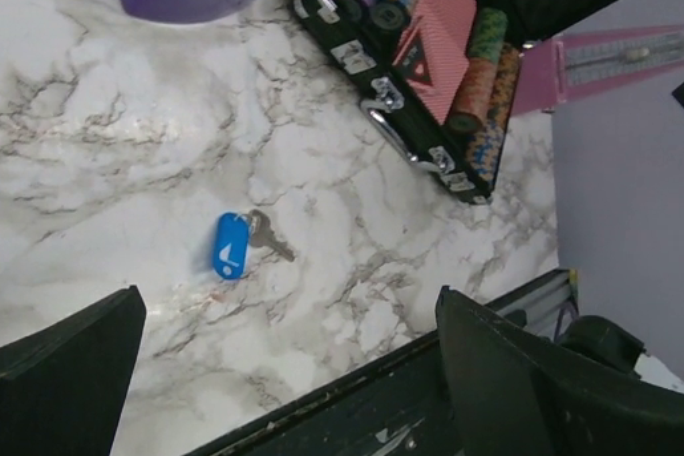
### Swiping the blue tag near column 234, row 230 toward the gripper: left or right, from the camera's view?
right

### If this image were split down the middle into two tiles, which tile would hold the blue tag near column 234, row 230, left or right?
left

